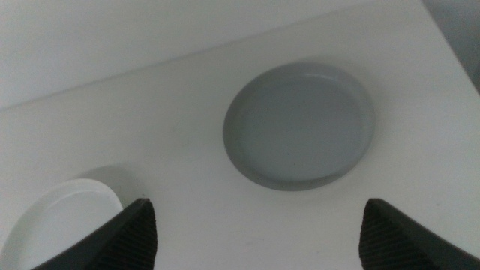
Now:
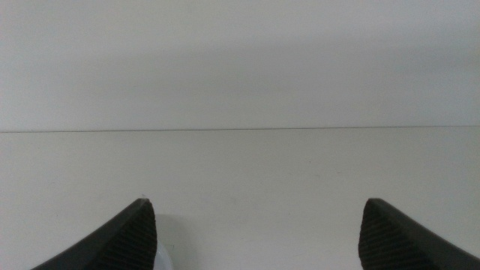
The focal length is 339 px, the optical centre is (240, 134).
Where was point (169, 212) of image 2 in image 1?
[111, 157]
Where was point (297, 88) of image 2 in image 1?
out of view
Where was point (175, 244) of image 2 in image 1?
[123, 186]
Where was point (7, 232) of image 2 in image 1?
out of view
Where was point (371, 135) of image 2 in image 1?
[300, 25]
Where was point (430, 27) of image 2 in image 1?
out of view
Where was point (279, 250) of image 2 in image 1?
[227, 159]
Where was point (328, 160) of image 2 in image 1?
[261, 62]
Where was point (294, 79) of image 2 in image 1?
out of view
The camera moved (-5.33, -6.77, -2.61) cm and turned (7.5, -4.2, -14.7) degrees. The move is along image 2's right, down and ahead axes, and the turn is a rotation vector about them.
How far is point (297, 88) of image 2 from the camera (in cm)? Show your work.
Same point in image 1: out of view, so can't triangulate
Depth by eye ~ 53.2 cm
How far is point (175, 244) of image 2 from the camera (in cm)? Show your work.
Same point in image 1: (123, 186)
Lens distortion: small
Without the rotation = (123, 186) rotated by (-7.5, 4.2, 14.7) degrees = (133, 202)
Shift in x = 133 - 175 = -42 px
Pixels from centre = 133 - 240 = -107 px
Depth = (focal length * move right - pixels from centre * move ahead) / shift = (339 * (-5.33) - (-107) * (-2.61)) / (-42) = (-1806.87 - 279.27) / (-42) = -2086.14 / (-42) = 49.7 cm
